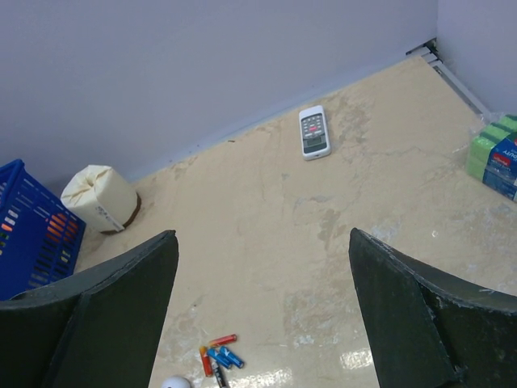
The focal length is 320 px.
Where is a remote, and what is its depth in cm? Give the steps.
Location: (313, 123)
Opposite edges: (301, 134), (327, 130)
Apparent span = √((327 - 301)² + (134 - 130)²) = 26 px
Physical span ≈ 5.2 cm
Distance = focal length × physical span / apparent span = 320 × 5.2 / 26 = 64.0 cm
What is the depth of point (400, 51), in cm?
67.6
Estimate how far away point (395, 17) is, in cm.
62.2
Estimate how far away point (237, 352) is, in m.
0.466
